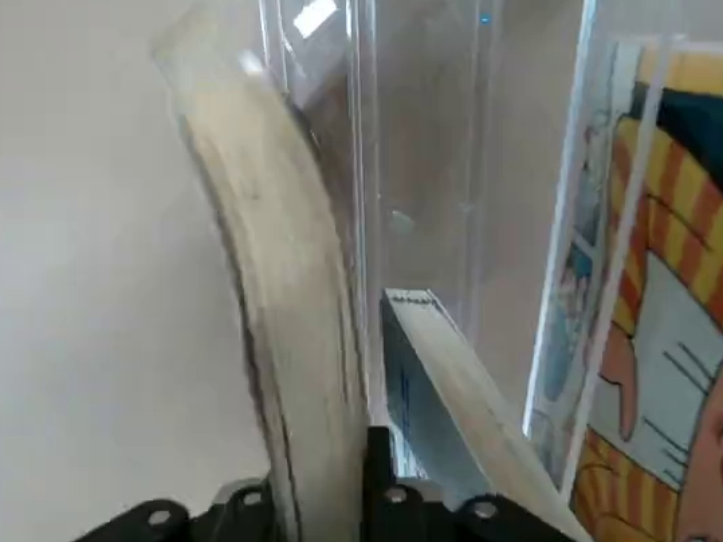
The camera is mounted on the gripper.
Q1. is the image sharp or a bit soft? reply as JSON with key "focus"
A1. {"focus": "a bit soft"}

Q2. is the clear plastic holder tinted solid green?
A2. No, it's colourless and see-through.

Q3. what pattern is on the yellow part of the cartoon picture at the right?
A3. It has orange or reddish stripes running across the yellow.

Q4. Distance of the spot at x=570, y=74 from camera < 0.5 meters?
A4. Yes

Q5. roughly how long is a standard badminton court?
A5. A badminton court is 13.4 metres long.

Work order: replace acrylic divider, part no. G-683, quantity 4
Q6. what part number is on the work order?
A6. The part number is G-683.

